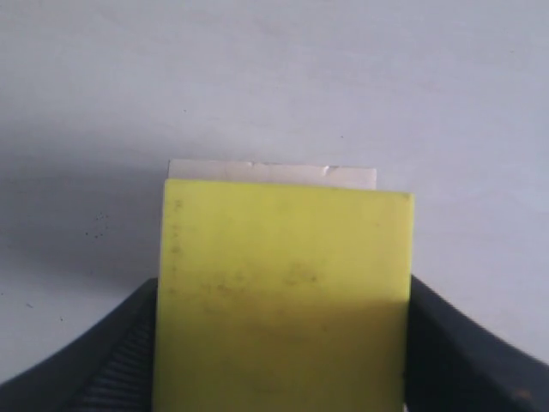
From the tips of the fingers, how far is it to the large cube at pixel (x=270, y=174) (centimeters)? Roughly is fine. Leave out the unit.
6

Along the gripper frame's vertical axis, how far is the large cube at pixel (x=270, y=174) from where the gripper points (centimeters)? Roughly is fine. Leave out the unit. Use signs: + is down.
-2

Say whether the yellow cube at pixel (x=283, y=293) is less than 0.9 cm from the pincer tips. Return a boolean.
False

